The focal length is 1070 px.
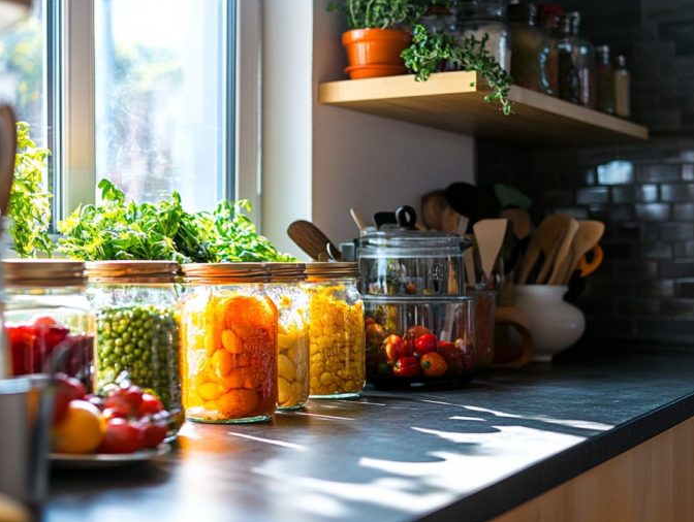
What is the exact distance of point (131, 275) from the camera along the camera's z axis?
1.30 meters

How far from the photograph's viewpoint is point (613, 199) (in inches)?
112

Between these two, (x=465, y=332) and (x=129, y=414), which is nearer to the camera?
(x=129, y=414)

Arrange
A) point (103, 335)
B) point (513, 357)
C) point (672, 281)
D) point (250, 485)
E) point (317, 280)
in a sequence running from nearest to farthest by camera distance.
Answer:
point (250, 485) < point (103, 335) < point (317, 280) < point (513, 357) < point (672, 281)

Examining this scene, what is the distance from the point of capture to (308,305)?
163 centimetres

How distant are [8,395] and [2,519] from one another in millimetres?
145

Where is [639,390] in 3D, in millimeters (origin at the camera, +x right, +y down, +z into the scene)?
(485, 215, 1778)

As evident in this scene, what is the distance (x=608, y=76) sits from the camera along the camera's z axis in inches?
103

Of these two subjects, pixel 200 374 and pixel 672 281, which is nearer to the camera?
pixel 200 374

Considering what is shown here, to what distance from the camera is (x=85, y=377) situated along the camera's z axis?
1.19 meters

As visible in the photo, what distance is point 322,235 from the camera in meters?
1.94

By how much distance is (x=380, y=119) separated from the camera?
231cm

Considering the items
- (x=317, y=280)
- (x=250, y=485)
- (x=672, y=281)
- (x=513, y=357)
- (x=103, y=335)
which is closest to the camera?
(x=250, y=485)

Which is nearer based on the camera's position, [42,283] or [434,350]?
[42,283]

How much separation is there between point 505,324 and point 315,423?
0.91m

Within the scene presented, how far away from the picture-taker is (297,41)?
2125 mm

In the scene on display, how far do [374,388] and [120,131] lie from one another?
630 millimetres

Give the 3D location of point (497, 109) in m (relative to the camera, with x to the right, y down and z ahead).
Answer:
(0.31, -0.31, 2.20)

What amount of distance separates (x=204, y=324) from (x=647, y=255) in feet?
5.50

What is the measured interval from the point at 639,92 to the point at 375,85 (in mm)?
1059

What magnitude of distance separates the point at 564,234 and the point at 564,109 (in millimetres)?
317

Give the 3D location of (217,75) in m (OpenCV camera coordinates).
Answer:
(-0.25, -0.36, 2.09)

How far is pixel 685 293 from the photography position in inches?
108
